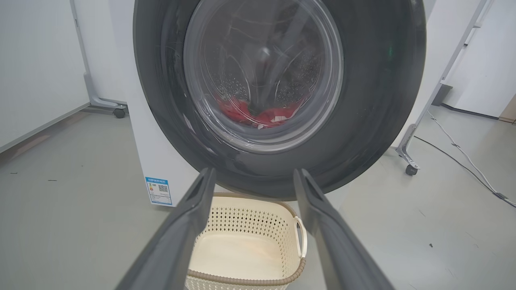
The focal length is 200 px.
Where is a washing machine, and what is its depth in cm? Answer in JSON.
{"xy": [271, 83], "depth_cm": 42.1}
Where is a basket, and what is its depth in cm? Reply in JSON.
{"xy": [248, 254], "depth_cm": 52.3}
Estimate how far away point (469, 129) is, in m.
1.811
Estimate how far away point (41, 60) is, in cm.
70.8
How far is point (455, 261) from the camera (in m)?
0.606
